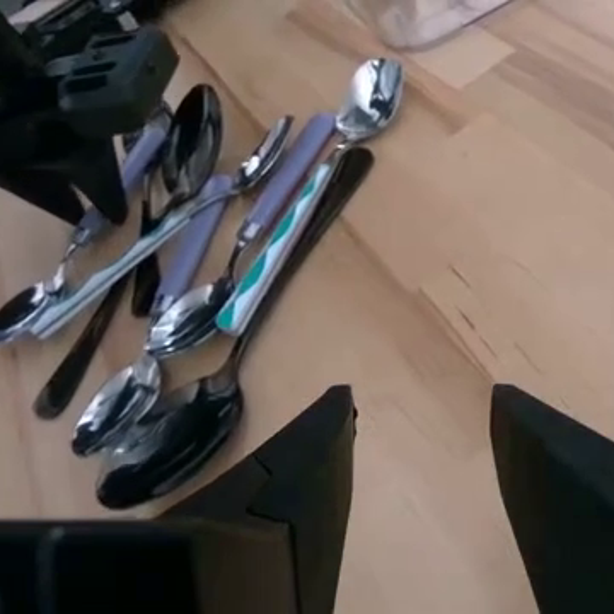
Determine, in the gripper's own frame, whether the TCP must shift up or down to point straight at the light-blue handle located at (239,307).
You'd move down.
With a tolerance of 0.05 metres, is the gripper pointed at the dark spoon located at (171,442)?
Nope
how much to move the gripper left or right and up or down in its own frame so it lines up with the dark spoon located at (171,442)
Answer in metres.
Go 0.092 metres left and 0.069 metres down.
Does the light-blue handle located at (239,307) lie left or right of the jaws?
The light-blue handle located at (239,307)? left.
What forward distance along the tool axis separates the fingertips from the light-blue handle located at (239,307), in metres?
Looks like 0.138 metres.
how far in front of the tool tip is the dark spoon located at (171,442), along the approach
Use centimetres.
8.8 centimetres more.
